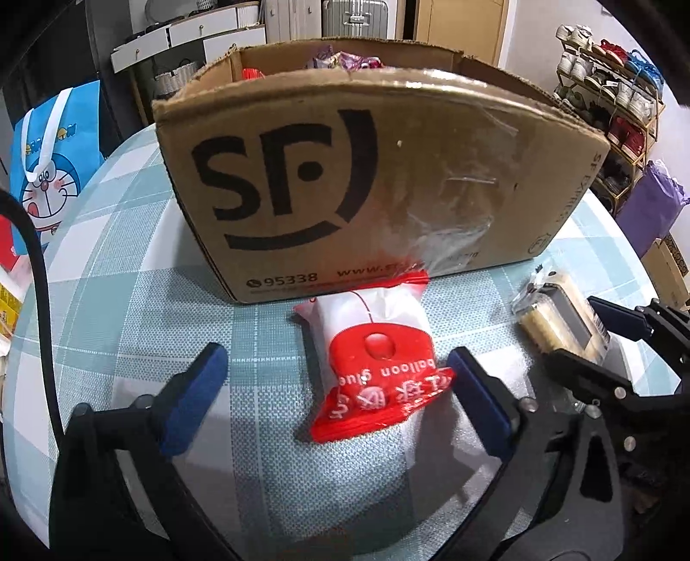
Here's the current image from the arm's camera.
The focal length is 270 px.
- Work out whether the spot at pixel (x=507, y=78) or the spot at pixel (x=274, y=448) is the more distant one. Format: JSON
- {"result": "spot at pixel (x=507, y=78)"}
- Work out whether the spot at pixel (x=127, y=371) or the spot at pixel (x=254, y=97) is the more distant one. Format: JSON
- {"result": "spot at pixel (x=127, y=371)"}
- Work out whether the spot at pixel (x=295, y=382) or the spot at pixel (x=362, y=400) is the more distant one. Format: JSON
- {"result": "spot at pixel (x=295, y=382)"}
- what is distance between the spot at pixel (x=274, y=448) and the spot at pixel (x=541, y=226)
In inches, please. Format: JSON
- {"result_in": 8.6}
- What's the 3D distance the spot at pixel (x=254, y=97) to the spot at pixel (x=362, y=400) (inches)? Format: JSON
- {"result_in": 4.5}
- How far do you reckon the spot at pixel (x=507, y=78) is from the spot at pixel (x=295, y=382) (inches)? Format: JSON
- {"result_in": 11.3}
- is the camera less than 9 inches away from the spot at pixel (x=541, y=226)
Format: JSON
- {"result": true}
